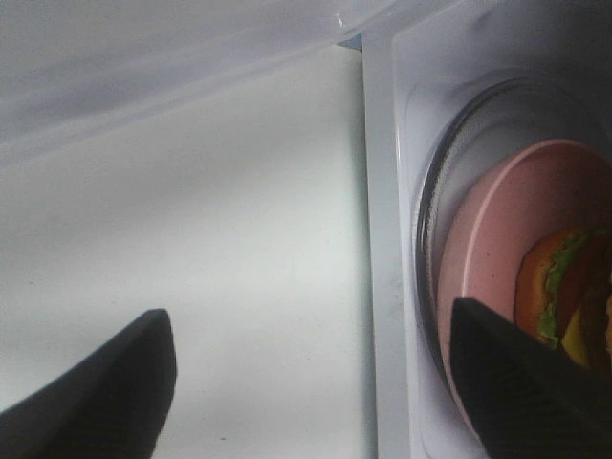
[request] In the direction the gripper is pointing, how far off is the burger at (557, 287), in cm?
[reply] around 15.0 centimetres
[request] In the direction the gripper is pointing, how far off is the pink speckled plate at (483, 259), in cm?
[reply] around 16.6 centimetres
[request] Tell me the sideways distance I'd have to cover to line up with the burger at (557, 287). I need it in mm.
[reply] 144 millimetres right
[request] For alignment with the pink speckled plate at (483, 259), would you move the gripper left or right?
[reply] right
